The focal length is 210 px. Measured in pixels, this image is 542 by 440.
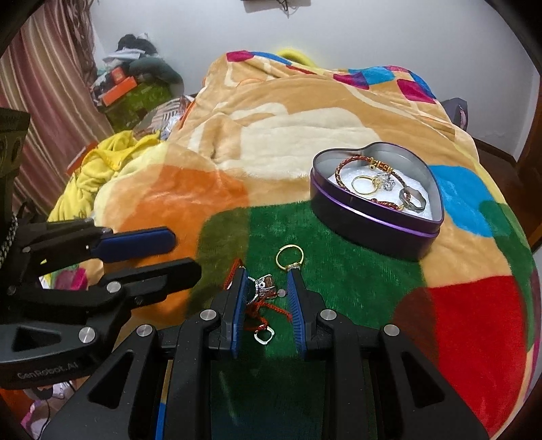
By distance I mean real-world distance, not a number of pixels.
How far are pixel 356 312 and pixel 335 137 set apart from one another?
0.195 meters

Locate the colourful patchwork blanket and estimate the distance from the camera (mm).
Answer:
(271,129), 250 mm

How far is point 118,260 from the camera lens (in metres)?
0.108

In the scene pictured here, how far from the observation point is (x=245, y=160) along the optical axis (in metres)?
0.219

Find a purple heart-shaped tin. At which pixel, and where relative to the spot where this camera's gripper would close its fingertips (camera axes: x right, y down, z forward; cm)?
[373,227], offset (6.3, -3.5, -1.8)

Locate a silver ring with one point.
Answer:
(412, 200)

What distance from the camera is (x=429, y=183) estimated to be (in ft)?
0.388

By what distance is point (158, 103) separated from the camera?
4.333ft

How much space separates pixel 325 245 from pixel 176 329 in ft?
0.335

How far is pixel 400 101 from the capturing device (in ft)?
1.365

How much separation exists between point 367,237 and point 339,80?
0.660 metres

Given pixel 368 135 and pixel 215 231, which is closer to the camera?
pixel 215 231

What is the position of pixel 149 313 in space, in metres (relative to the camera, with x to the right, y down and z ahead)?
(-0.070, 0.055, 0.106)

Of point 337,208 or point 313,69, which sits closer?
point 337,208

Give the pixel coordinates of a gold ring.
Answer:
[364,184]

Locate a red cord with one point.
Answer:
[280,310]

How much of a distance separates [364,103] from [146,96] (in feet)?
5.331

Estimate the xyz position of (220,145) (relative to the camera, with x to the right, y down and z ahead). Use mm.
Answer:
(-54, -98, 245)

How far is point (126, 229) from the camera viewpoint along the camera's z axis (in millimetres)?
135

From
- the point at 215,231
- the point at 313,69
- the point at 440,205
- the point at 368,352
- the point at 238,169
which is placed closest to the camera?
the point at 368,352

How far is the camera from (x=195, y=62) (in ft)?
3.888

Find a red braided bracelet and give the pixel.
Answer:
(346, 162)

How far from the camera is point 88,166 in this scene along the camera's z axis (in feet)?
1.432
